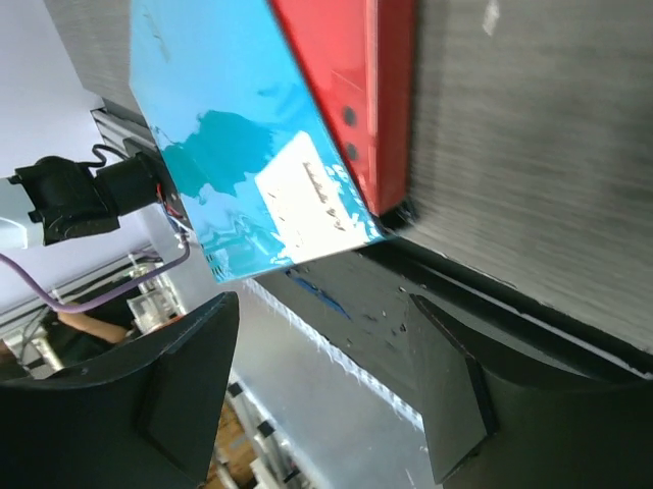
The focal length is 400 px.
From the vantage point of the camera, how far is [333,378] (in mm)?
363

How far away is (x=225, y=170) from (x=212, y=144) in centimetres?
2.1

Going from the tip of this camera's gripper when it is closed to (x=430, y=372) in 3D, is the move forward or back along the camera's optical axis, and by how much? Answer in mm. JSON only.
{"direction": "back", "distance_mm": 33}

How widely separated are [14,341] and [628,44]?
963 millimetres

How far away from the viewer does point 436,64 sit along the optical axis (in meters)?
0.136

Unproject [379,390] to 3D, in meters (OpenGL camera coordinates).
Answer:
(0.038, -0.109, -0.296)

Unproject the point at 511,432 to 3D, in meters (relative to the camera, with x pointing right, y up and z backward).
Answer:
(0.030, -0.031, -0.065)

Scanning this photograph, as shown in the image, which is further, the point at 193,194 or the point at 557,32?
the point at 193,194

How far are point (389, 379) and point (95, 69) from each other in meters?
0.538

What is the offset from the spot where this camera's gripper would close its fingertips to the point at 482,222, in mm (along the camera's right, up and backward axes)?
(62, 26, -3)

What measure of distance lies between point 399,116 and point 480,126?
3.0cm

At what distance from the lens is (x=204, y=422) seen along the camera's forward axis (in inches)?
4.31

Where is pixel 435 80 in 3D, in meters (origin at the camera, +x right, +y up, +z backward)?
(0.038, 0.057, -0.139)

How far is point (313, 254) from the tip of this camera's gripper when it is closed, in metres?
0.077

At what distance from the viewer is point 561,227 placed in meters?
0.128

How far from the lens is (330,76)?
0.500ft

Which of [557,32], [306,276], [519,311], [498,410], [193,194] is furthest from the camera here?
[193,194]

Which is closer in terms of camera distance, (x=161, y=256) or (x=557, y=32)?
(x=557, y=32)

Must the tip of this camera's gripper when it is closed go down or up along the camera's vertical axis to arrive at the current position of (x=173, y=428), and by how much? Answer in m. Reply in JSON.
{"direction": "down", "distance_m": 0.023}

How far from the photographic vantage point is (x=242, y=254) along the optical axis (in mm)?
329

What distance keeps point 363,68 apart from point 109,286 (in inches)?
32.55

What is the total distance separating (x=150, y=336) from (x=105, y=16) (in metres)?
0.423

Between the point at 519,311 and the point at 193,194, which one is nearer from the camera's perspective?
the point at 519,311

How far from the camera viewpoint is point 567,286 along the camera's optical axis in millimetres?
137

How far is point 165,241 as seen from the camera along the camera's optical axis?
70.9 cm

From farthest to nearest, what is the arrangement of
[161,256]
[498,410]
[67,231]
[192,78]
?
[161,256]
[67,231]
[192,78]
[498,410]

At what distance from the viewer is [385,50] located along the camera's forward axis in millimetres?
132
